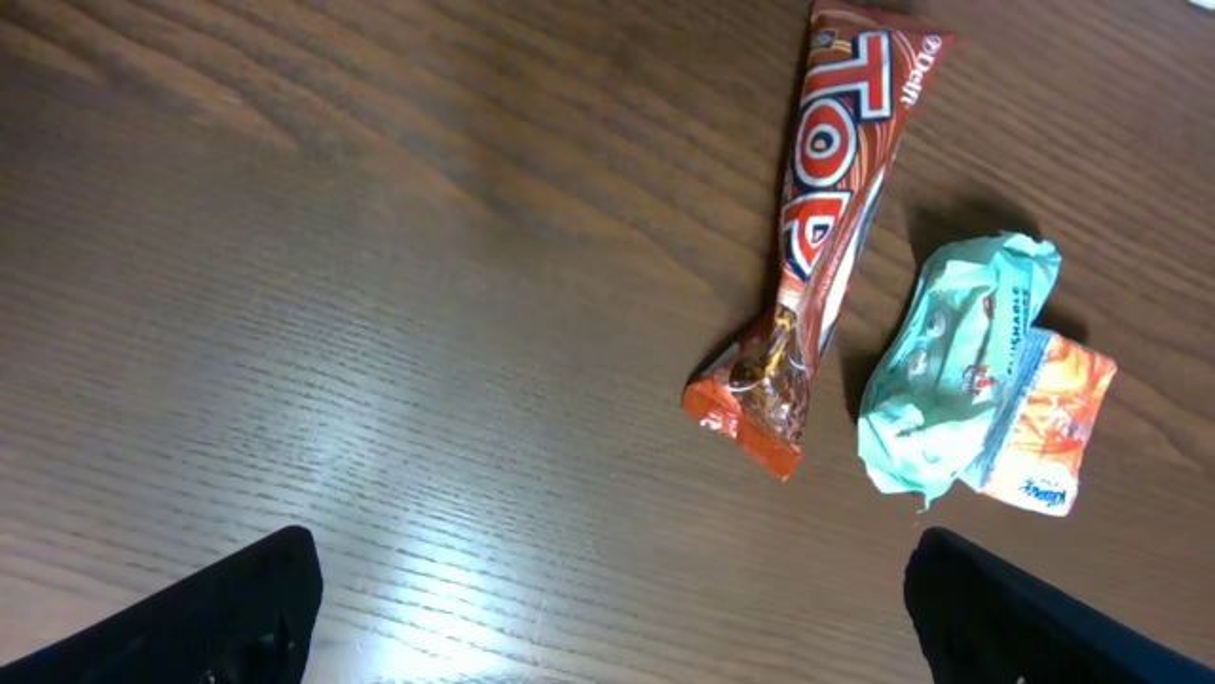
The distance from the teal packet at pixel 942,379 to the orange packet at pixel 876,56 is 126 millimeters.
